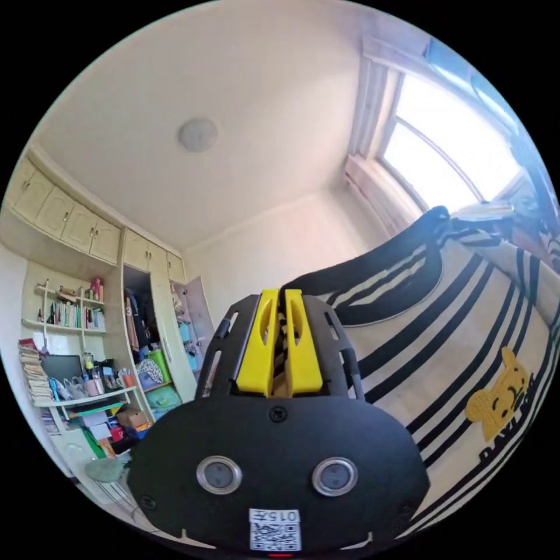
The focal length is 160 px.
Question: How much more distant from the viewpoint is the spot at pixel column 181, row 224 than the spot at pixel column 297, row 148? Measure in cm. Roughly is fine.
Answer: 34 centimeters

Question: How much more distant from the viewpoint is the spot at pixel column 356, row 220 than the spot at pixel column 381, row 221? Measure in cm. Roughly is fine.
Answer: 46 centimeters

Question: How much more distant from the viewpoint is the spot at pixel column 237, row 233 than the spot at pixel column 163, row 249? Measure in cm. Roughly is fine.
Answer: 52 centimeters

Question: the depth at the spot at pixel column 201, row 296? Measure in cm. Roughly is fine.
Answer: 242 centimeters

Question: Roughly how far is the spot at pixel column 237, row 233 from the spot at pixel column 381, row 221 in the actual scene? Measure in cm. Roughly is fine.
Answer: 231 centimeters

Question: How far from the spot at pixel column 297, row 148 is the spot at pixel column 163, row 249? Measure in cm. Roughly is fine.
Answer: 247 centimeters

